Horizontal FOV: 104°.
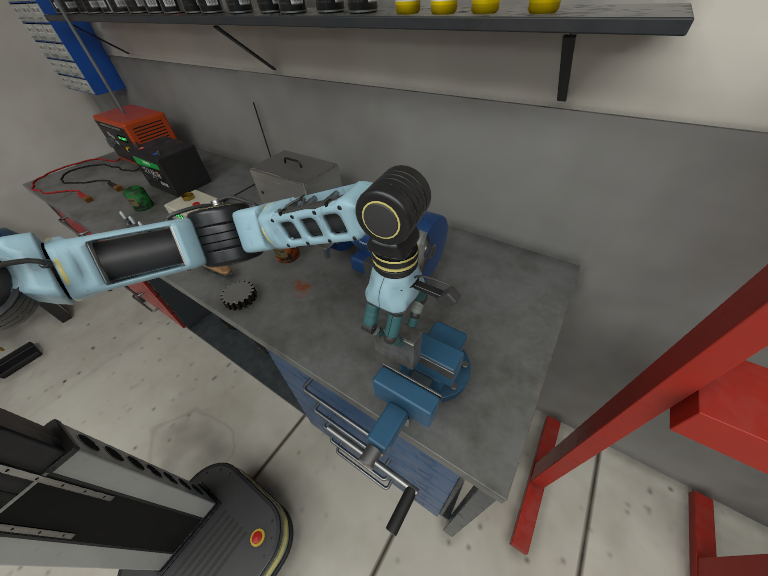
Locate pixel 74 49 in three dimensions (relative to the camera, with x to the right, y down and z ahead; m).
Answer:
(-1.556, -1.199, 1.522)

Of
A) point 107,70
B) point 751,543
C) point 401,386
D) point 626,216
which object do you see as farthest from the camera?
point 107,70

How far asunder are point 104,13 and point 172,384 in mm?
1696

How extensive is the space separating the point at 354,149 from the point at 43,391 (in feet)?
7.20

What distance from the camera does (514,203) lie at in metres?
0.91

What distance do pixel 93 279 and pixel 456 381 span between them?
2.048 ft

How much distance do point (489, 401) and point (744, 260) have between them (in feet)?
2.23

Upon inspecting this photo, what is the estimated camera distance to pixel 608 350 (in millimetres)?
1054

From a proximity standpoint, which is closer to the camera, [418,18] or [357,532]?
[418,18]

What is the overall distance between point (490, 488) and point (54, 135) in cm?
309.3

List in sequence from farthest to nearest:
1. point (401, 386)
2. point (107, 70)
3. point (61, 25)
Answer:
point (107, 70) > point (61, 25) > point (401, 386)

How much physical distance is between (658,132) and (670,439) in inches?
45.63

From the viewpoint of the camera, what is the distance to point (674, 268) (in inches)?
30.86

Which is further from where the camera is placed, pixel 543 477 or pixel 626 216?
pixel 543 477

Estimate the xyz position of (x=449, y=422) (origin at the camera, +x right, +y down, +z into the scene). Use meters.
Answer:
(0.134, 0.275, 0.618)

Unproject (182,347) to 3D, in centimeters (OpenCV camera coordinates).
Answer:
(-124.3, 36.7, 186.7)

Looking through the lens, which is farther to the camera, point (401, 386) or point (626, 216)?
point (626, 216)

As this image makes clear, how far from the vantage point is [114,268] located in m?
0.40

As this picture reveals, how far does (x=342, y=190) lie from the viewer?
0.38m

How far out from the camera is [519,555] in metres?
1.14

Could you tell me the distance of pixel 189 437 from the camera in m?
1.49

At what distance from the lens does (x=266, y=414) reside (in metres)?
1.55

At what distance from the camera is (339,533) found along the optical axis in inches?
47.63
